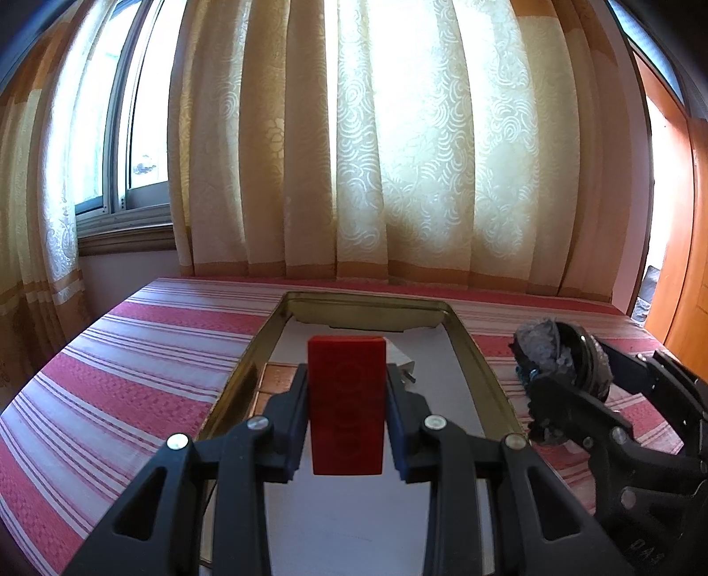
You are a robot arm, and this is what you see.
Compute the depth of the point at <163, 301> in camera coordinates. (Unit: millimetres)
The camera is 386 millimetres from the point at <163, 301>.
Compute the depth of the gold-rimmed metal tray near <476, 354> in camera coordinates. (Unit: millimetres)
The camera is 222 millimetres from the gold-rimmed metal tray near <476, 354>.
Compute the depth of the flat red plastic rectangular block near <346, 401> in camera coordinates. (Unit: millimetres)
The camera is 103 millimetres from the flat red plastic rectangular block near <346, 401>.
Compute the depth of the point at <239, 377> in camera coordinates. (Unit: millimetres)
The camera is 185 millimetres from the point at <239, 377>.
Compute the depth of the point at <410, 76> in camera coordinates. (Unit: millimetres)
The camera is 336 millimetres from the point at <410, 76>.
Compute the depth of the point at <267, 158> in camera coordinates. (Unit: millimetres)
The camera is 393 millimetres from the point at <267, 158>.
